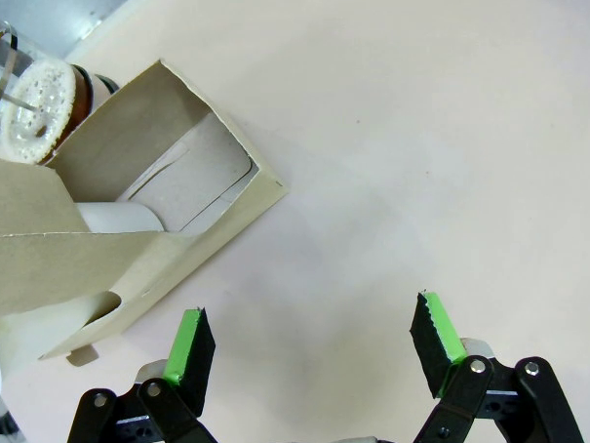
> Judging from the image, how far is the brown drink at [82, 97] from the carrier at [164, 131] in centimeters? Answer in JSON.
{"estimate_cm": 6.4}
> What's the range from the camera to the brown drink at [82, 97] in centimeters? Answer in JSON.
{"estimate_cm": 17.9}
> Based on this photo, what's the distance between point [183, 146] and point [440, 3] in centimeters? Answer in JSON.
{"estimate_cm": 23.6}
> depth from camera for point [527, 246]
Measure in centimeters. Answer in JSON.
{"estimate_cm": 21.6}
> Would the carrier at [164, 131] be farther from the viewpoint than point [507, 398]? Answer in JSON.
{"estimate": true}
> Okay, point [440, 3] versus point [455, 375]: which one's closer to the camera? Answer in JSON.
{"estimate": "point [455, 375]"}
> What's the depth to point [183, 146] in centimeters? Answer in JSON.
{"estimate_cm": 25.2}
> Range to point [471, 225] in centimeters? Answer in JSON.
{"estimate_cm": 22.3}
